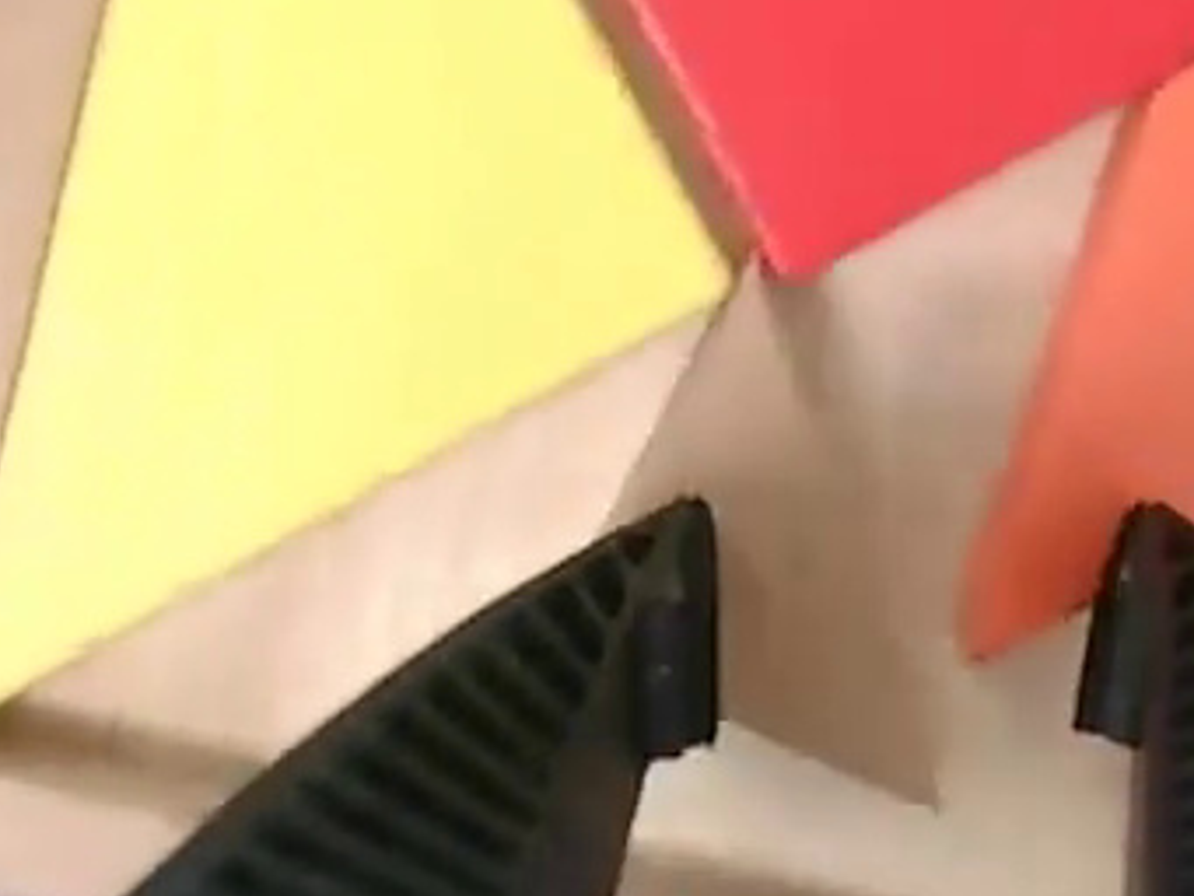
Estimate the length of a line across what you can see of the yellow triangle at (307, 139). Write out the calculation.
Physical size ≈ 4.7 cm
Opposite edges: (90, 88), (707, 234)
Size in pixels = √((707 − 90)² + (234 − 88)²) = 634 px
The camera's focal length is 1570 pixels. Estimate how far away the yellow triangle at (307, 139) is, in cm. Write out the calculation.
Depth = focal length × physical size ÷ size in pixels = 1570 × 4.7 ÷ 634 = 11.6 cm
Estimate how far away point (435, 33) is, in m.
0.12
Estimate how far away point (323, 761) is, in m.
0.09
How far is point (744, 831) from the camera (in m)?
0.14
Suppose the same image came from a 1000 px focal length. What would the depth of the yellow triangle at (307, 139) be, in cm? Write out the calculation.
Depth = focal length × physical size ÷ size in pixels = 1000 × 4.7 ÷ 634 = 7.4 cm
